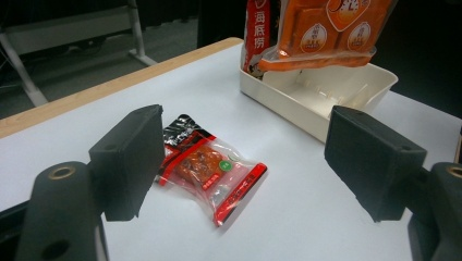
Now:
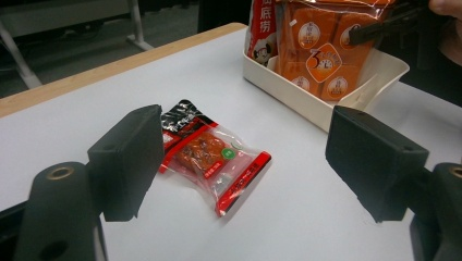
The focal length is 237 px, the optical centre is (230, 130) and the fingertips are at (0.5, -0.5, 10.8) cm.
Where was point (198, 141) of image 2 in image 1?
[197, 154]
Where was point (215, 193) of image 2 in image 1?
[213, 203]
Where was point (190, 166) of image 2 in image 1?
[189, 179]
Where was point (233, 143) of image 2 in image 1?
[230, 155]
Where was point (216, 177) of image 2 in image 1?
[214, 189]
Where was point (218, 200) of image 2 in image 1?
[216, 211]
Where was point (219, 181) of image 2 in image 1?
[217, 192]
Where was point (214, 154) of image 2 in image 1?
[211, 167]
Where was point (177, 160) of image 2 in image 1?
[176, 173]
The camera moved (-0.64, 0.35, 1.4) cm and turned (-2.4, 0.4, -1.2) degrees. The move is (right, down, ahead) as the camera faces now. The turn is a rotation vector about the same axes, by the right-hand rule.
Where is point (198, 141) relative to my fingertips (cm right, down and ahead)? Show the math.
In image 1: (197, 154)
Lens distortion: small
With the camera's turn undone = (197, 154) rotated by (2.4, -0.4, 1.2) degrees = (195, 143)
Parallax in x = 195 - 198 = -3 px, too small to triangulate
Depth: about 30.1 cm
Right of the camera = (x - centre x) * depth / focal length = (198 - 230) * 30.1 / 237 = -4.1 cm
Down from the camera = (y - centre y) * depth / focal length = (141 - 130) * 30.1 / 237 = 1.4 cm
Offset = (right, down, depth) - fingertips = (-4.1, 1.4, 30.1) - (0.5, -0.5, 10.8) = (-4.6, 1.9, 19.3) cm
If I closed now, would that point be between the fingertips? no
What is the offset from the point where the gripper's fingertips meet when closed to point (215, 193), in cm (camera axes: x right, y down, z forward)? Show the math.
In image 1: (213, 203)
Lens distortion: small
With the camera's turn undone = (213, 203) rotated by (2.4, -0.4, 1.2) degrees = (210, 192)
Parallax in x = 210 - 215 = -5 px, too small to triangulate
Depth: about 25.7 cm
Right of the camera = (x - centre x) * depth / focal length = (215 - 230) * 25.7 / 237 = -1.6 cm
Down from the camera = (y - centre y) * depth / focal length = (193 - 130) * 25.7 / 237 = 6.8 cm
Offset = (right, down, depth) - fingertips = (-1.6, 6.8, 25.7) - (0.5, -0.5, 10.8) = (-2.1, 7.3, 14.9) cm
If I closed now, would that point be between the fingertips? no
